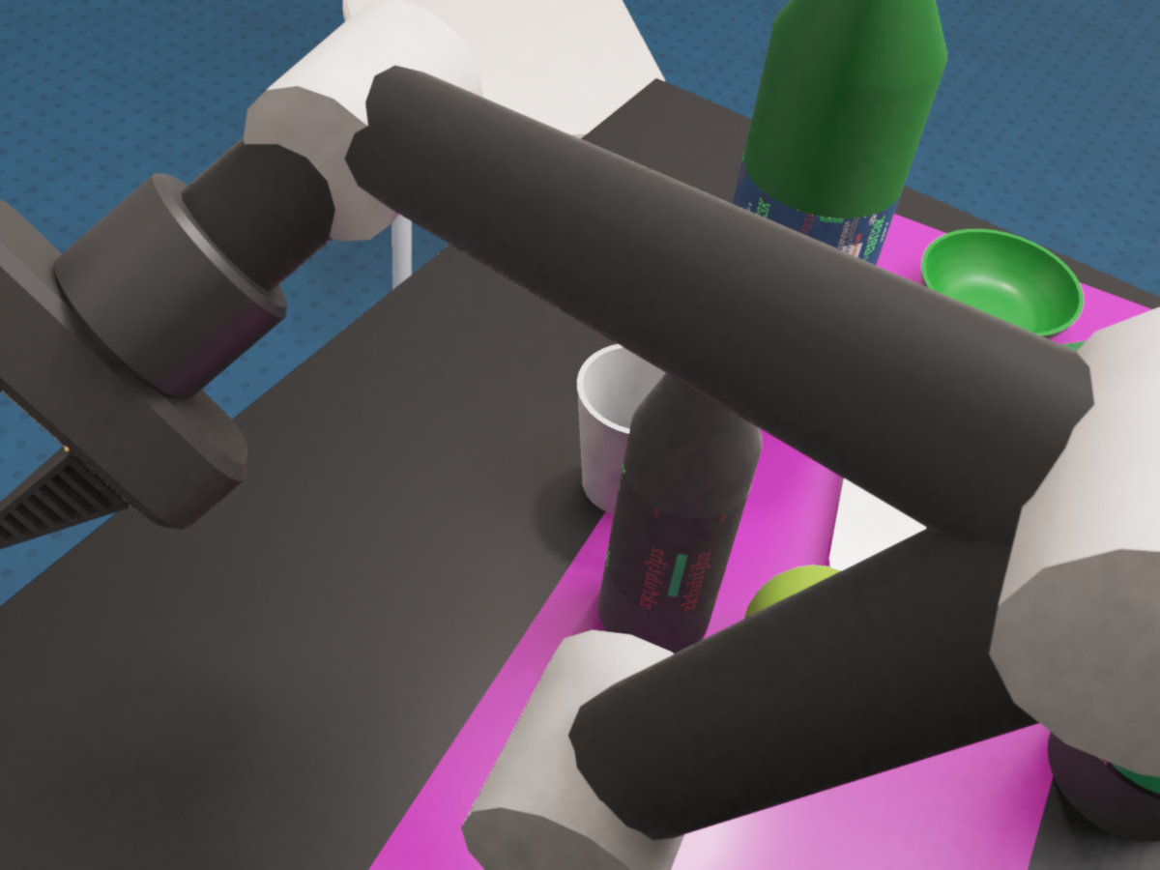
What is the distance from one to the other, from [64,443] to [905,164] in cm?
42.8

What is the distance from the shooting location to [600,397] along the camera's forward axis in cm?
70.8

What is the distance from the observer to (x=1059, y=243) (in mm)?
2474

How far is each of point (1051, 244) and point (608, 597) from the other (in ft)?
6.839

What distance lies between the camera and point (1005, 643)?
23.7 cm

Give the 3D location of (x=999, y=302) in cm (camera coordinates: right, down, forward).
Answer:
(28.6, -9.1, 86.8)

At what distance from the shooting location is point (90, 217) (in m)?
2.249

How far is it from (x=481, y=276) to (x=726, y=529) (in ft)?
1.063

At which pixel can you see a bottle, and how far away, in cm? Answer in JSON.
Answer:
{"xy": [676, 515], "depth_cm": 56.9}

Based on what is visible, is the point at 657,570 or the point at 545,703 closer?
the point at 545,703

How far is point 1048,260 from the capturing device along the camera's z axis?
2.836ft

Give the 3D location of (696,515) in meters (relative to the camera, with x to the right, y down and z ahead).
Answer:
(0.052, 0.036, 0.568)

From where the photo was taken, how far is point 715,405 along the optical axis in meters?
0.534

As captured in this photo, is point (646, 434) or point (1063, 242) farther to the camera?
point (1063, 242)

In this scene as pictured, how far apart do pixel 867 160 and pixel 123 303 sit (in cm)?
37.1

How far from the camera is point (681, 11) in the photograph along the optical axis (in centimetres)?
293.9

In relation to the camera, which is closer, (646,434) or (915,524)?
(646,434)

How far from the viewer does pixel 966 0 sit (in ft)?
10.189
